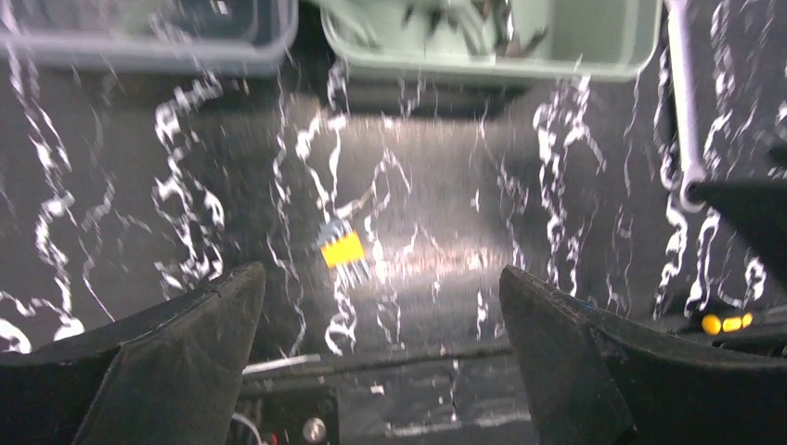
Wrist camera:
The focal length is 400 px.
The ratchet wrench lies ahead of the gripper tips, along the gripper axis, by 25.2 cm.
To be in line with the ratchet wrench, the fingertips should slide 30.0 cm to the right.
